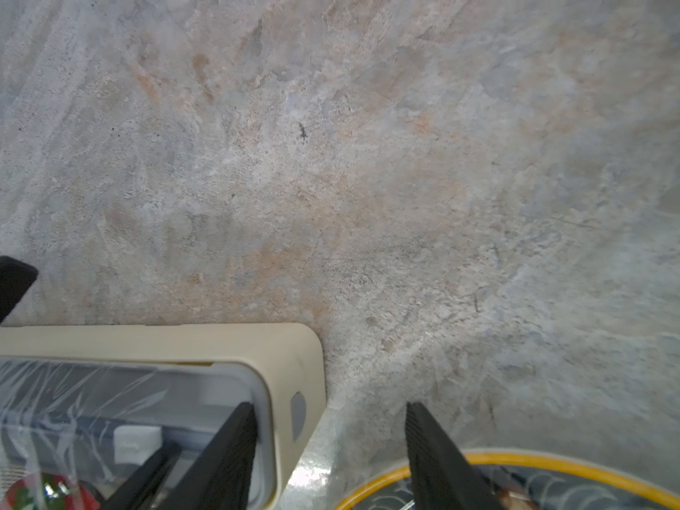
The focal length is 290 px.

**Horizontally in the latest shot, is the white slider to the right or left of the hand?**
Left.

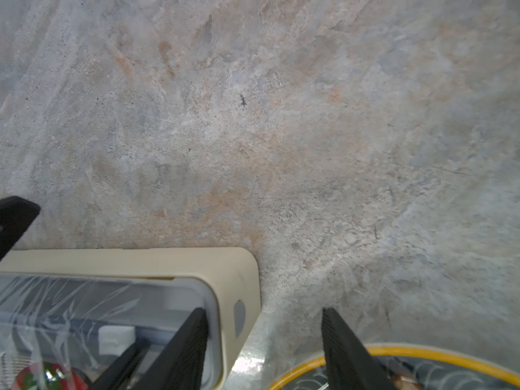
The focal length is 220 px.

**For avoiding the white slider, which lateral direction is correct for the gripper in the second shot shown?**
Right.

